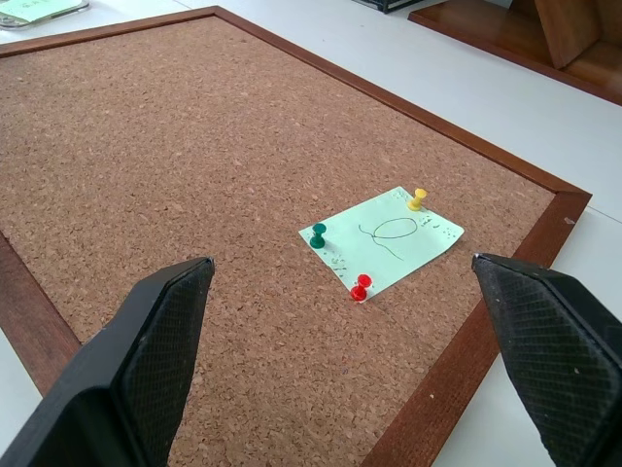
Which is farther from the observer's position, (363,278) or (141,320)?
(363,278)

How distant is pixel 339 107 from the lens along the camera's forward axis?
29.3 centimetres

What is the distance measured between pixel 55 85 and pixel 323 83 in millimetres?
200

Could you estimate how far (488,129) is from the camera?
0.309 meters

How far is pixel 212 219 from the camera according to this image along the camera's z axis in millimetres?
199

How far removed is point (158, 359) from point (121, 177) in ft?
0.563

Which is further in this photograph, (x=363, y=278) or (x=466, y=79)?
(x=466, y=79)

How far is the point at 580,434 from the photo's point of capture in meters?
0.065

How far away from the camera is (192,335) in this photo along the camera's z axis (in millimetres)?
86

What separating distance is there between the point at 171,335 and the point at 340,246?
13.0 centimetres

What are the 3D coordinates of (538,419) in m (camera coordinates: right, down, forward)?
(0.047, 0.037, 0.076)

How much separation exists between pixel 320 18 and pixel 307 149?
279 millimetres

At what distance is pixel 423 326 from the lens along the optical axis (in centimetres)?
17.0

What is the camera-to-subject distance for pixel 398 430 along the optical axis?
0.451 feet

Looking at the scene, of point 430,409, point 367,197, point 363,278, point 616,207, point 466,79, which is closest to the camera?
point 430,409

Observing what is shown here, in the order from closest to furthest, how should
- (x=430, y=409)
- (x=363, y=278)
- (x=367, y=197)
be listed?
(x=430, y=409), (x=363, y=278), (x=367, y=197)

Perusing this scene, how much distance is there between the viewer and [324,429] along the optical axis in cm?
13.6

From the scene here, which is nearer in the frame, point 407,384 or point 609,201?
point 407,384

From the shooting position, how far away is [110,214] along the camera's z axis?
0.193m

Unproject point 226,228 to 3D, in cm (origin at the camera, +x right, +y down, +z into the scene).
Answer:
(-4.0, -0.3, 19.6)

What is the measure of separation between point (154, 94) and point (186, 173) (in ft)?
0.311

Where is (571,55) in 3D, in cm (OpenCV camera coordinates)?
(29.8, -20.0, 42.0)
